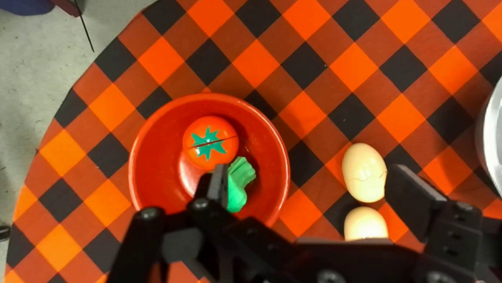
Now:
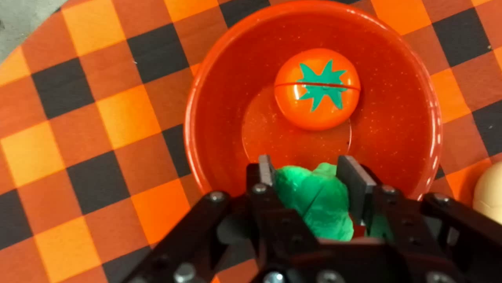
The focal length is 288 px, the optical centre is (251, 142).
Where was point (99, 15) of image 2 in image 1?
[63, 145]
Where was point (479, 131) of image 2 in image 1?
[337, 125]
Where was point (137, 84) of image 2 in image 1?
[104, 180]
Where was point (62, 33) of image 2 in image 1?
[45, 166]
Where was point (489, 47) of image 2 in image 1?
[325, 65]
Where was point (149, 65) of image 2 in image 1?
[107, 165]
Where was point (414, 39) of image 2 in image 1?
[272, 80]
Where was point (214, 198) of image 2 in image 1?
on the gripper
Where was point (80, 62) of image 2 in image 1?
[64, 180]
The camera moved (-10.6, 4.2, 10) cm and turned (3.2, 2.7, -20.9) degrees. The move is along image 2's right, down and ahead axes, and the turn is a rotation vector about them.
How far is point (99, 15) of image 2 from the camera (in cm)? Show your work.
Same point in image 1: (63, 145)
Lens distortion: small
Without the rotation = (63, 145) rotated by (-3.2, -2.7, 20.9) degrees = (53, 89)
Disparity in y = 89 − 15 = 74 px
Pixels from centre = 89 − 142 = -53 px
Depth = (focal length × move down − pixels from centre × move ahead) ÷ disparity = (288 × 4.2 − (-53) × 10) ÷ 74 = (1209.6 − (-530)) ÷ 74 = 1739.6 ÷ 74 = 23.5 cm
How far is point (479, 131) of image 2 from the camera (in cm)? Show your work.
Same point in image 1: (337, 125)
Lens distortion: small
Without the rotation = (337, 125) rotated by (-3.2, -2.7, 20.9) degrees = (320, 170)
Disparity in x = 320 − 479 = -159 px
Pixels from centre = 320 − 251 = 69 px
Depth = (focal length × move right − pixels from centre × move ahead) ÷ disparity = (288 × (-10.6) − 69 × 10) ÷ (-159) = (-3052.8 − 690) ÷ (-159) = -3742.8 ÷ (-159) = 23.5 cm
